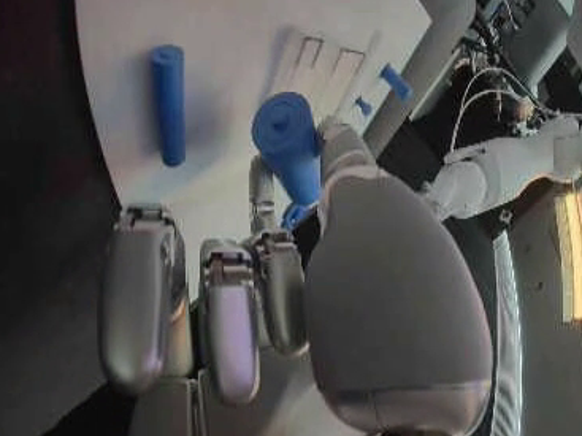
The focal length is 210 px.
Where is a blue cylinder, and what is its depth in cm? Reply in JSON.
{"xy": [165, 61], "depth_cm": 6.5}
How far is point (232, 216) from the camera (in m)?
0.235
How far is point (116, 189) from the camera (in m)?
0.095
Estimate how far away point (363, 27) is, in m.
0.162
